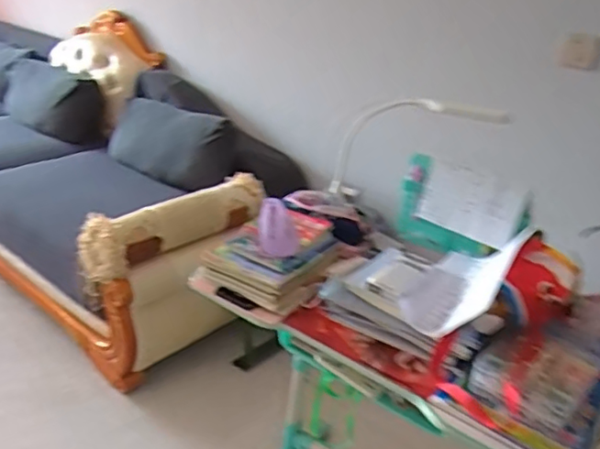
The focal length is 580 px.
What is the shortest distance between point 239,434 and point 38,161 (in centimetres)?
134.0

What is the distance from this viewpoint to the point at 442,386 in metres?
0.95

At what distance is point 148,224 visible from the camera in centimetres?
161.0

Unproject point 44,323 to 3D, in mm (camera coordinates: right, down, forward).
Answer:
(-873, 337, 1971)

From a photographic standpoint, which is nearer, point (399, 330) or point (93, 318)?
point (399, 330)

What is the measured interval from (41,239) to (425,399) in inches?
59.21

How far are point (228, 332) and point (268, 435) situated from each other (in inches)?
13.95

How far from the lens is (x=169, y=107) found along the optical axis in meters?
2.29

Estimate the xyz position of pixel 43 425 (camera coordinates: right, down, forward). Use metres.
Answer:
(-0.717, 0.563, 1.614)

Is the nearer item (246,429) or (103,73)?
(246,429)

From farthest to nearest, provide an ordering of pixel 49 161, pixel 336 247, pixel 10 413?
pixel 49 161, pixel 10 413, pixel 336 247

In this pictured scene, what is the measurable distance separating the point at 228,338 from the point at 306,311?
880 millimetres

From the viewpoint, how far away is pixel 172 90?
2.39 meters

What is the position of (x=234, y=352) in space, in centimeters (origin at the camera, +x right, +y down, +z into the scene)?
(-21.7, 42.4, 190.9)

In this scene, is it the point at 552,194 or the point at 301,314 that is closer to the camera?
the point at 301,314

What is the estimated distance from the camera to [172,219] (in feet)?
5.71

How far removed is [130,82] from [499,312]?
2.04 meters

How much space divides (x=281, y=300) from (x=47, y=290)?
3.633 ft

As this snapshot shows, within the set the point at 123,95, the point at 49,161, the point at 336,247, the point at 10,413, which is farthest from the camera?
the point at 123,95

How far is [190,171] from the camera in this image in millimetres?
2125

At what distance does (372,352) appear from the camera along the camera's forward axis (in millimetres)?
1043

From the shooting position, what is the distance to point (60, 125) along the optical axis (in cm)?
245.9

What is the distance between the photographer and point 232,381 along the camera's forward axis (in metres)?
1.86
